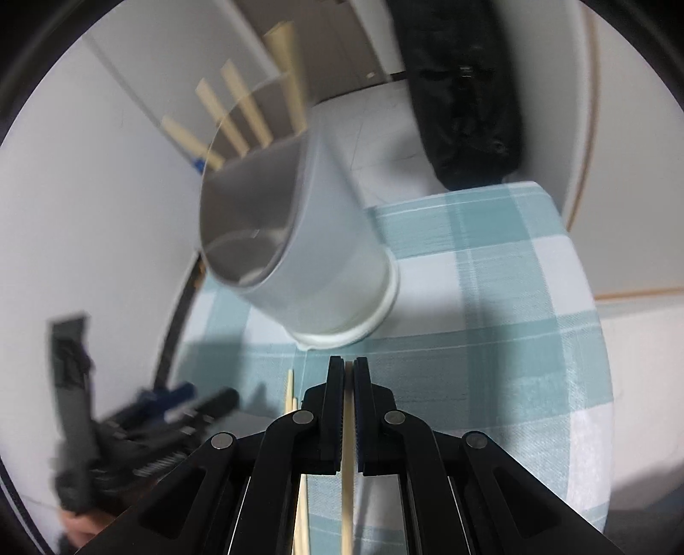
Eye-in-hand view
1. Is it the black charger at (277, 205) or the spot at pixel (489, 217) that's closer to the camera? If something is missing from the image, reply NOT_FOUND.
NOT_FOUND
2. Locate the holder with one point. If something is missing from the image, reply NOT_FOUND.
(325, 264)
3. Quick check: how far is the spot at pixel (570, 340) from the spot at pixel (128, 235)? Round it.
130cm
